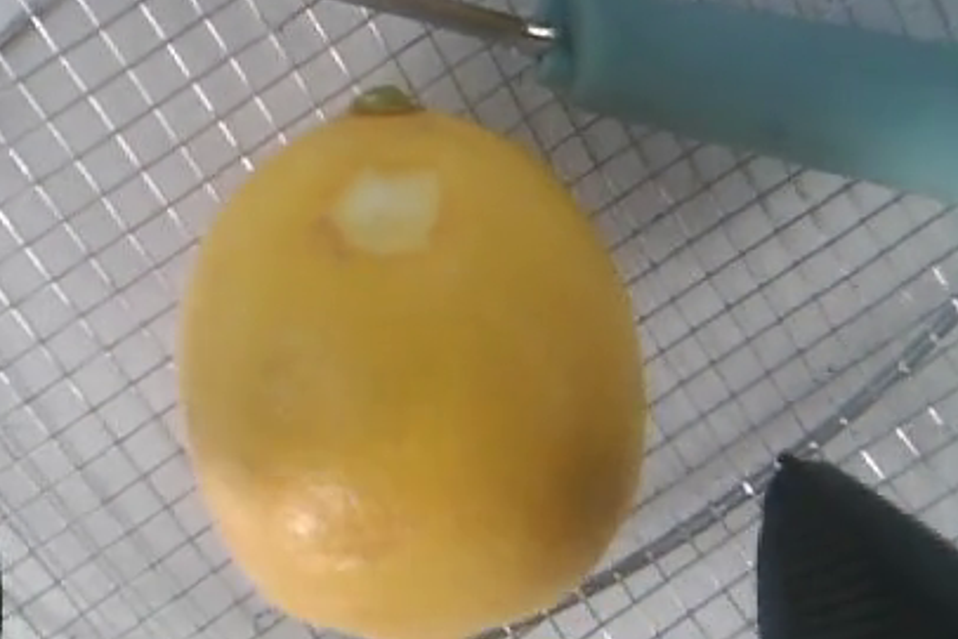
The depth of the lemon is 12 cm.
